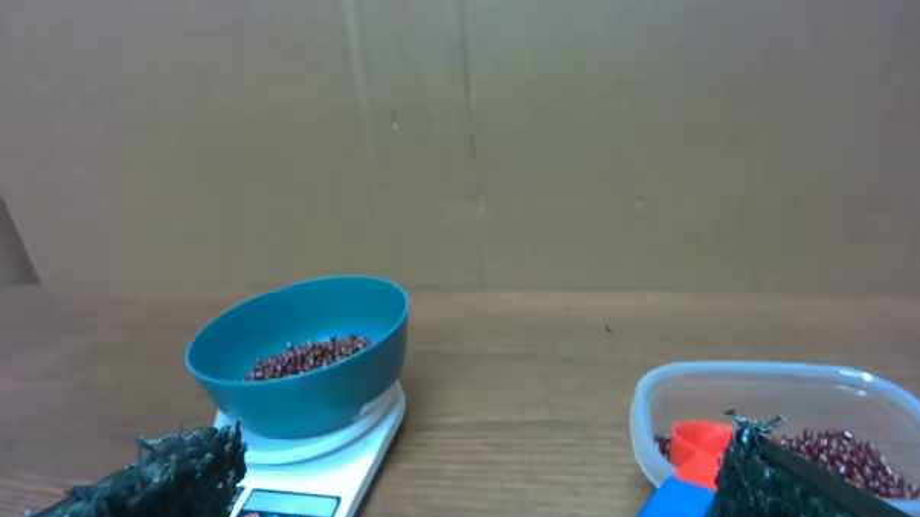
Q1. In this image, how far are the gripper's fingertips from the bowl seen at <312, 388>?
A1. About 0.255 metres

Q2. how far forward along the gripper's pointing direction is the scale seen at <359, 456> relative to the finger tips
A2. About 0.195 metres

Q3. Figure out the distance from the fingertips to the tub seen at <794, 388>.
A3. About 0.304 metres

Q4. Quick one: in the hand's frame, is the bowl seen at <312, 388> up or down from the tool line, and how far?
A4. Down by 0.131 metres

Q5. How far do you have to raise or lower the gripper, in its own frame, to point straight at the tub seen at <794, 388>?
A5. Down by 0.130 metres

